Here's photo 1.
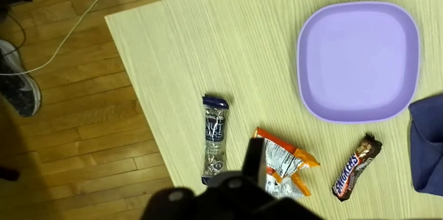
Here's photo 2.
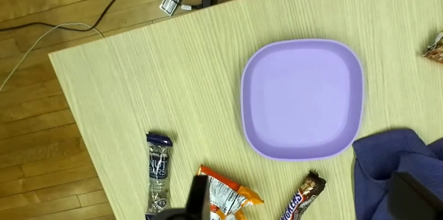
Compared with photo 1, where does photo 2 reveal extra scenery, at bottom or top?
Top
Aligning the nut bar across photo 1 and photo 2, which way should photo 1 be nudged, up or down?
Down
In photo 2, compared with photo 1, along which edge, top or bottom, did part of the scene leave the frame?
Bottom
